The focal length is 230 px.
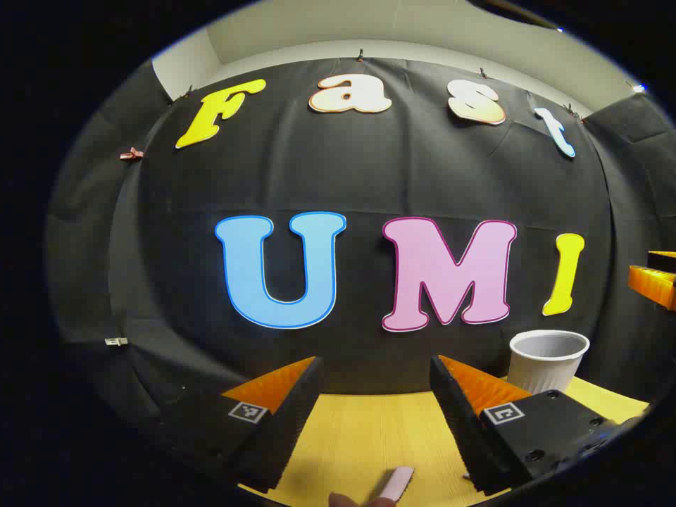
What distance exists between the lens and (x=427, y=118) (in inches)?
18.65

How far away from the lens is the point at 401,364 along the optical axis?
50.0cm

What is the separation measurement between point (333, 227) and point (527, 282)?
1.709ft

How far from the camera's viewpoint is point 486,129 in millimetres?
449

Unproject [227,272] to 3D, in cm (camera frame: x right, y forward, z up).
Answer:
(-27.4, 50.9, -5.2)

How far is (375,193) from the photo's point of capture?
1.556ft

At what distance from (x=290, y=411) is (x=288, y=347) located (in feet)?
1.595

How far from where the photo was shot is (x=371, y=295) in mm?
476

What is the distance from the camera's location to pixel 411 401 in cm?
50.2

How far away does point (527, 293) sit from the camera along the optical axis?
0.429m

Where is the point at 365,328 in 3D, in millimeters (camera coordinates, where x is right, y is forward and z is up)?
(58, 487, -195)

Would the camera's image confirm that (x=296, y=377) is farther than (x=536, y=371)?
No

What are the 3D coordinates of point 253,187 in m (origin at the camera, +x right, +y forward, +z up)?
(-0.213, 0.511, 0.182)

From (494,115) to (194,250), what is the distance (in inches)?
39.17

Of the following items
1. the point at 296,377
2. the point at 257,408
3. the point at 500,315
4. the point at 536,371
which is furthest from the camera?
the point at 500,315

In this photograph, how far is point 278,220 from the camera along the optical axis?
0.497 meters

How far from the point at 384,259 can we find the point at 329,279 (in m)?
0.125

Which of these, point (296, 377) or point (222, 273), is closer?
point (296, 377)

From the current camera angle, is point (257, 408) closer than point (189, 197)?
Yes

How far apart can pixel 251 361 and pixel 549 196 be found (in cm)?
100.9

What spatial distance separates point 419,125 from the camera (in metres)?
0.474

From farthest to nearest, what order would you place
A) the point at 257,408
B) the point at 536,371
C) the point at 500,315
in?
the point at 500,315, the point at 536,371, the point at 257,408

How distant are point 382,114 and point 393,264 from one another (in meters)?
0.453
